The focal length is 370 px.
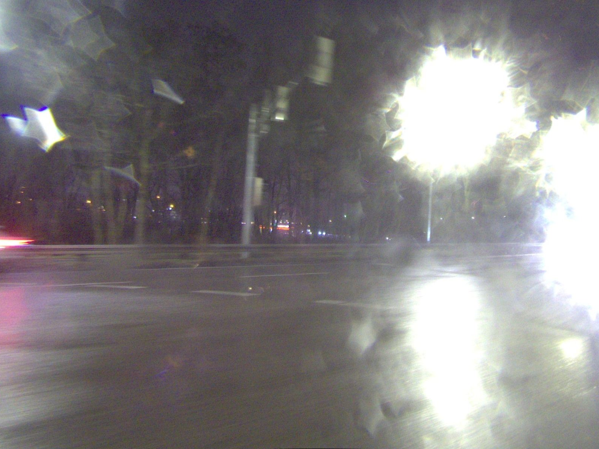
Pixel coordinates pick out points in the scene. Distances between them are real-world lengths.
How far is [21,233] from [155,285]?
412 centimetres

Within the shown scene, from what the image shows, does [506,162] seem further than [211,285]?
Yes

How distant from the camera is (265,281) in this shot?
31.4 ft

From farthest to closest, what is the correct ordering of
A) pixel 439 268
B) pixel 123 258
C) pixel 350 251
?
1. pixel 350 251
2. pixel 123 258
3. pixel 439 268

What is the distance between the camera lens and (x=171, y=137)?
17970 millimetres

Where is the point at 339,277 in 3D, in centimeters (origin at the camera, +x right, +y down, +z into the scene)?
(115, 145, 1049)

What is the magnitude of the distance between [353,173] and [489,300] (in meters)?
15.1

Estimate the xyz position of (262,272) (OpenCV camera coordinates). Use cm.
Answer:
(-112, 142, 1132)

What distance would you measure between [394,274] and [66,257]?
11161 mm

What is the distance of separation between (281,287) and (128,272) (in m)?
7.67

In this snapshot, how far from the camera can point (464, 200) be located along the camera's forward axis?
28.1 meters

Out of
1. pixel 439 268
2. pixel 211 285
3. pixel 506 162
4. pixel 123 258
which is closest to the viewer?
pixel 211 285

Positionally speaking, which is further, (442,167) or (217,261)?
(442,167)

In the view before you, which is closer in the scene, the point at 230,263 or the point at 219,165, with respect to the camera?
the point at 230,263

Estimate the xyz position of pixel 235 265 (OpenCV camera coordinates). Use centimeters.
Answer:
(-251, 157, 1464)

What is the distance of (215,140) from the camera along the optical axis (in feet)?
61.8

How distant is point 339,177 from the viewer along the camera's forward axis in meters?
21.2

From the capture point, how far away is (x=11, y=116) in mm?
26488

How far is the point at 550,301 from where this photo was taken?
6.47 m

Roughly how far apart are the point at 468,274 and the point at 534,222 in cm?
546

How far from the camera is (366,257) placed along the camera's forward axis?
1741cm

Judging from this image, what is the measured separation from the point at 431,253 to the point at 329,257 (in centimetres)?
684

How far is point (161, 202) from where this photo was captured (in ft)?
104
